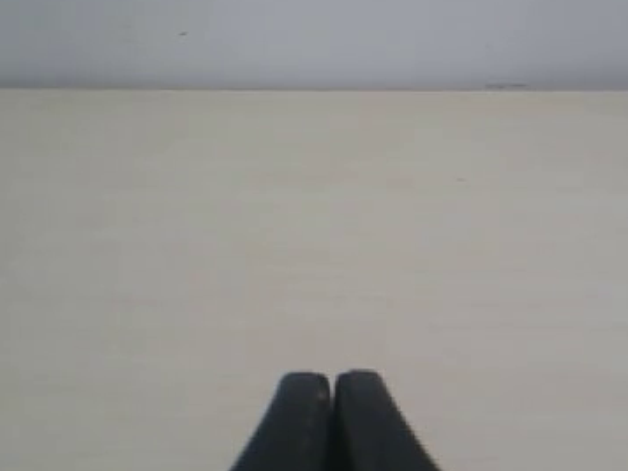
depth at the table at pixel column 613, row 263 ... 48 centimetres
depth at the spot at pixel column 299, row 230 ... 51 centimetres
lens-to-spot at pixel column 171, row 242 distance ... 50 centimetres
